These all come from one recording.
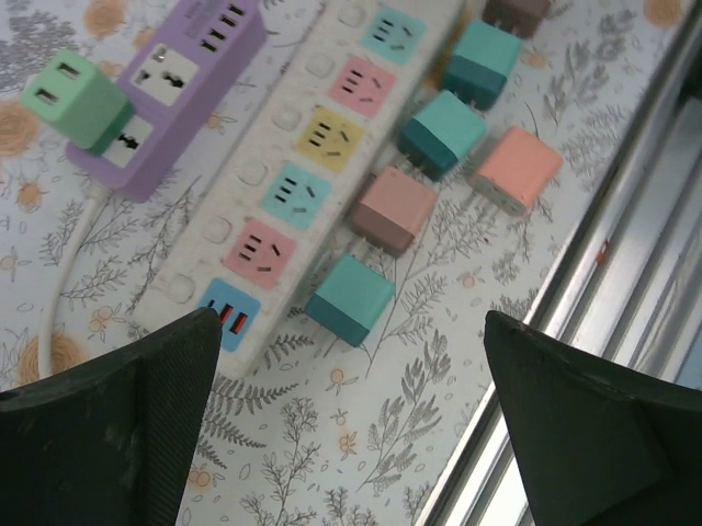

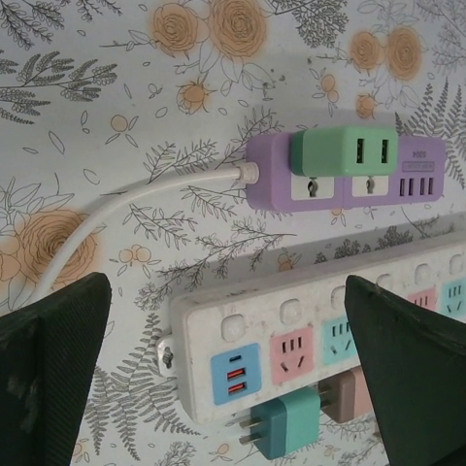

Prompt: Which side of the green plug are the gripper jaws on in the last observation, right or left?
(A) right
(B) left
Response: B

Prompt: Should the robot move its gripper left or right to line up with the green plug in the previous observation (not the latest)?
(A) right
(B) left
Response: B

